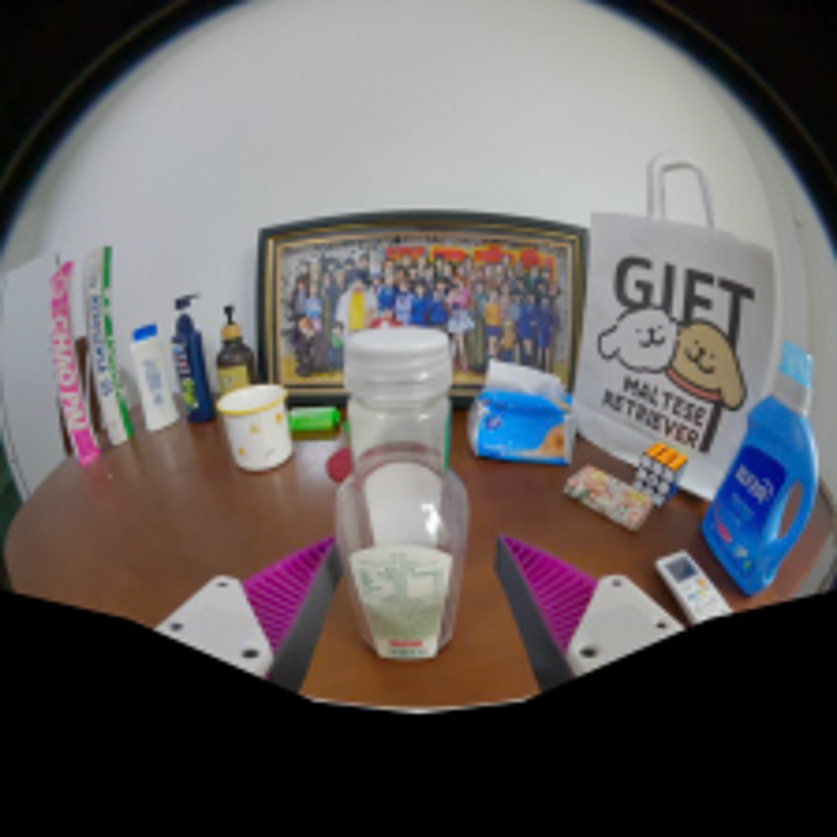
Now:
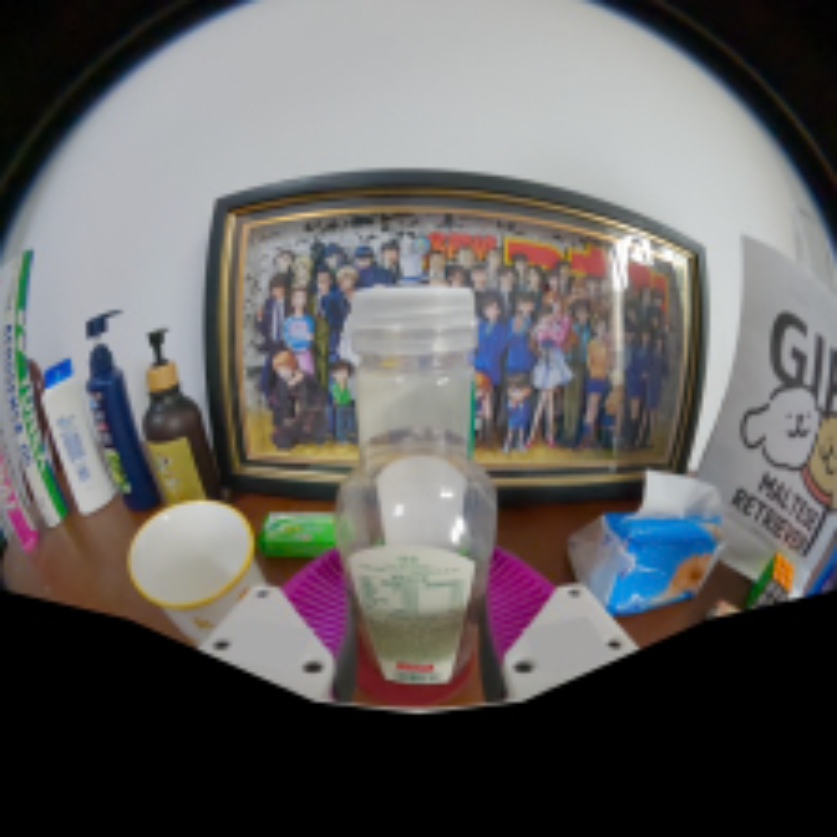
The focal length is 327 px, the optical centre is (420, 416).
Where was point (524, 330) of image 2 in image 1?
[441, 299]
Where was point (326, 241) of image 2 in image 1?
[328, 255]
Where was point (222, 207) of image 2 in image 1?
[264, 235]
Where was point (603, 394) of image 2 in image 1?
[499, 336]
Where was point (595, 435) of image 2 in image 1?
hidden
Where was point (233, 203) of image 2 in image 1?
[271, 232]
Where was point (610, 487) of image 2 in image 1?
hidden
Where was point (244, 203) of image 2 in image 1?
[278, 232]
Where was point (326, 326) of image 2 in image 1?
[329, 304]
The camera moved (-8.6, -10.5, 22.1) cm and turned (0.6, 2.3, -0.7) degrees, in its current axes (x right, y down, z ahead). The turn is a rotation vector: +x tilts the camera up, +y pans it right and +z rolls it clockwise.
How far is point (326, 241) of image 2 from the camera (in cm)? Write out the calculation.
In image 1: (328, 255)
Lens distortion: too large to triangulate
Estimated depth ≈ 28.8 cm
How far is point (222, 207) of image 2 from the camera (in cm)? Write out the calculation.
In image 1: (264, 235)
Lens distortion: too large to triangulate
Estimated depth ≈ 24.4 cm
